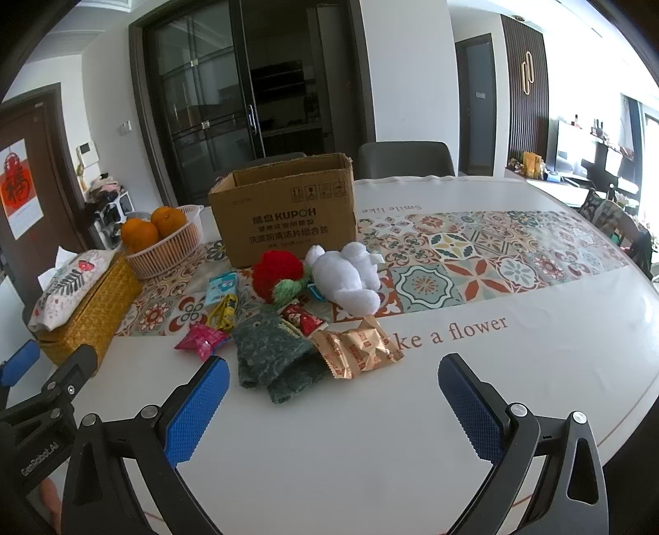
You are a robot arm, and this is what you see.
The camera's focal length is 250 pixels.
Question: If the red packet at [202, 338] were moved to the other side of the white plush toy at [346, 277], which way would it travel in the picture, right or left?
(A) left (B) right
Answer: (B) right

Question: When shrinking the frame from the right edge only, which survives the crop longest, the red packet at [202, 338] or the gold wrapper at [365, 348]?
(A) the red packet (B) the gold wrapper
Answer: (A) the red packet

